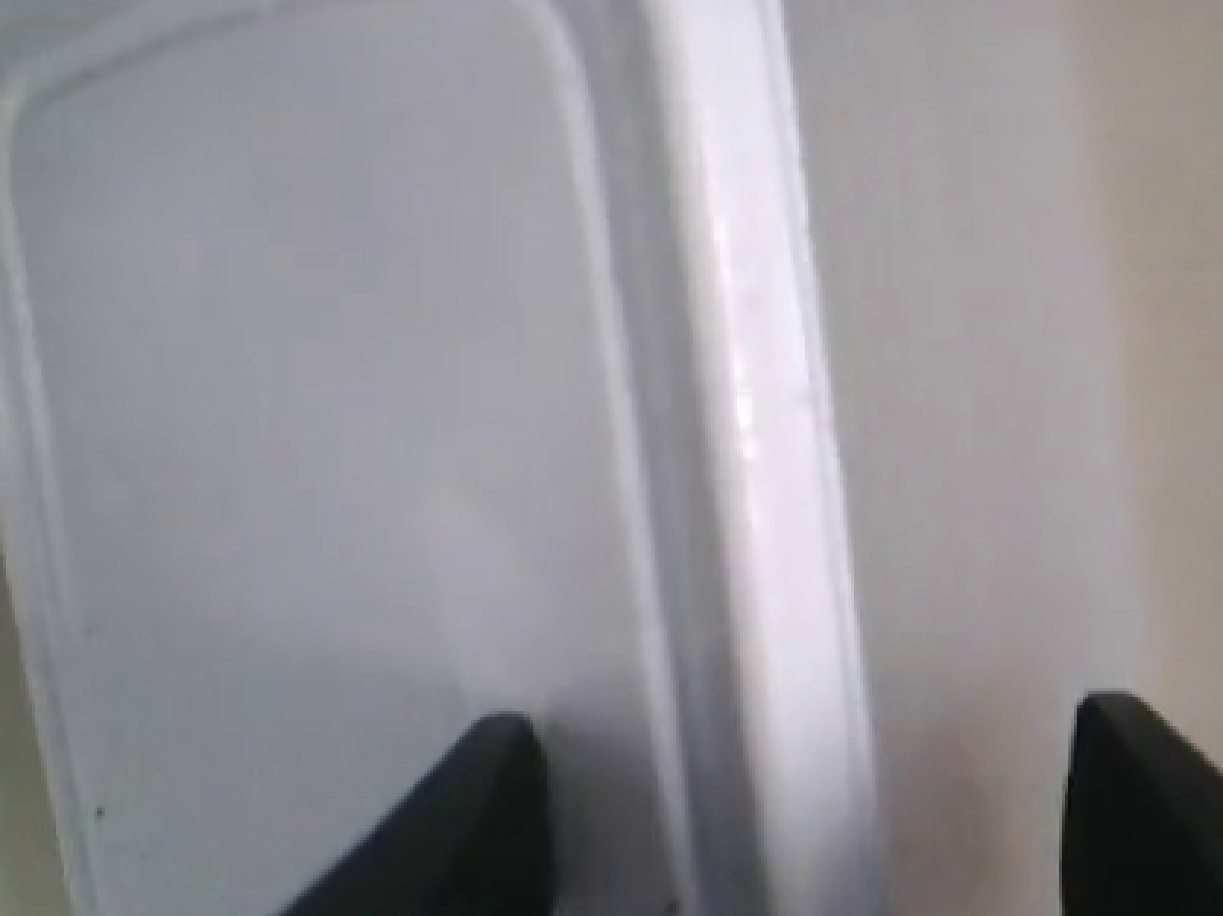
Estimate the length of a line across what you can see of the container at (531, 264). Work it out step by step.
Physical span ≈ 13.8 cm
Opposite edges: (14, 600), (1115, 426)
Apparent span = √((1115 - 14)² + (600 - 426)²) = 1115 px
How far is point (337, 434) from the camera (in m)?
0.134
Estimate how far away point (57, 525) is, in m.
0.177
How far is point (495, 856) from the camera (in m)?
0.106
